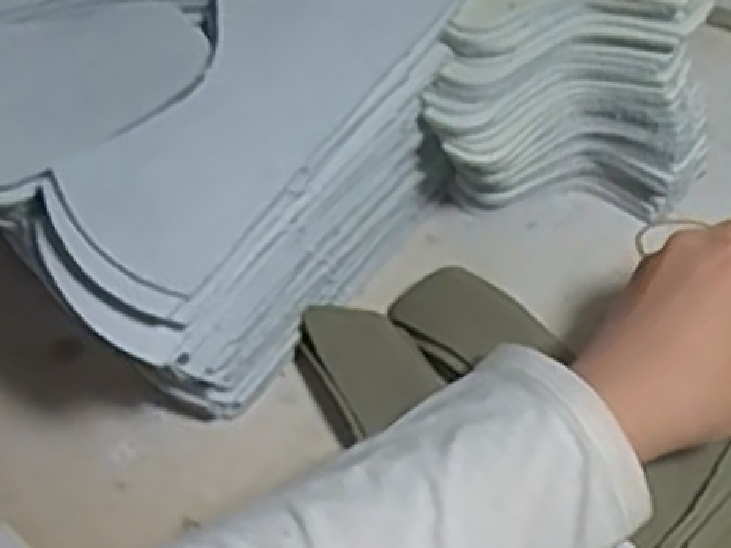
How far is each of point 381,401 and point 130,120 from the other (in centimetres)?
14.2

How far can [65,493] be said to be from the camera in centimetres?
44.7

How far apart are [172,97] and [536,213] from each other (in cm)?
18.3

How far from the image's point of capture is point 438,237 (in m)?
0.514

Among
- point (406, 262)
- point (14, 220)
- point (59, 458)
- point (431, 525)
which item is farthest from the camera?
point (406, 262)

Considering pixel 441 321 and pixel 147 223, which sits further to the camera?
pixel 441 321

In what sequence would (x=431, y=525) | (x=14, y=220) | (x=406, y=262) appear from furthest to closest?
1. (x=406, y=262)
2. (x=14, y=220)
3. (x=431, y=525)

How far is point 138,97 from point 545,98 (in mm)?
159

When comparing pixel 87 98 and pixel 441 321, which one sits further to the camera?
pixel 441 321

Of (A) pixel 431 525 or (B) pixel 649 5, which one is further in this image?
(B) pixel 649 5

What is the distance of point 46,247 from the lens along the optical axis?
15.69 inches

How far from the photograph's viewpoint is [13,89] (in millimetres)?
422

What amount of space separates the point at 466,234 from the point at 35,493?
20.7cm

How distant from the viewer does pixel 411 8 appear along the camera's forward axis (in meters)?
0.438

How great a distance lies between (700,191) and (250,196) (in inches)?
9.19

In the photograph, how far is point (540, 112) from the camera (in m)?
0.459

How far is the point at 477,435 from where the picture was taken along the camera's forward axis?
37.2 cm

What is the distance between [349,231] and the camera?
0.463 meters

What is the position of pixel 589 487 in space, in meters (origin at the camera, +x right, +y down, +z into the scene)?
(0.072, 0.069, 0.361)

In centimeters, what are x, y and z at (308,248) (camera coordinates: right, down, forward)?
(-2.1, -1.0, 43.3)

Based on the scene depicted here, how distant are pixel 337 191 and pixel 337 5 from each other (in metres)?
0.077

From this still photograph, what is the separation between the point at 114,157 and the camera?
0.403m

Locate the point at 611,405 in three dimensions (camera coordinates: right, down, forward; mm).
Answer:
(83, 44, 376)
